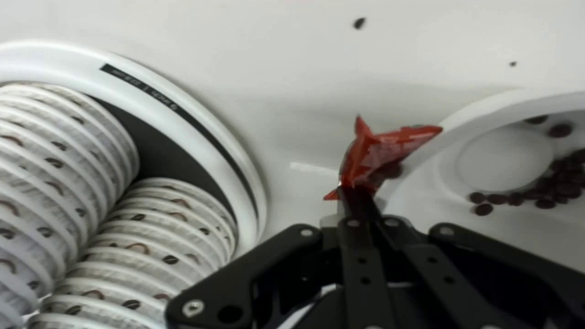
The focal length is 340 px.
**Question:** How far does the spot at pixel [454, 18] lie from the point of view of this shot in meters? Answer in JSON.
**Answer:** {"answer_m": 0.152}

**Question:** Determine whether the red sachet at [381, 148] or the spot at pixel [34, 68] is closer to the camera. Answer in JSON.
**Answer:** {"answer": "red sachet at [381, 148]"}

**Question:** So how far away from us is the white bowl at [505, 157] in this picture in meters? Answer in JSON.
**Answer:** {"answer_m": 0.198}

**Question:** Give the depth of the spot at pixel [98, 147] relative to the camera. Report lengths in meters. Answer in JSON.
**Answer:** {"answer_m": 0.186}

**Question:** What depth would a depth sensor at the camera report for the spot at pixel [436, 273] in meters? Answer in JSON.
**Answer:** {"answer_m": 0.091}

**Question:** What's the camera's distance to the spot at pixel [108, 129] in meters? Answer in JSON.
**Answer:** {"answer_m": 0.193}

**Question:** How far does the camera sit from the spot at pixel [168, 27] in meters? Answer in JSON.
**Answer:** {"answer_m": 0.180}

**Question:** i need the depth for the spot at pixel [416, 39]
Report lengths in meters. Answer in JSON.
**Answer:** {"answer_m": 0.162}

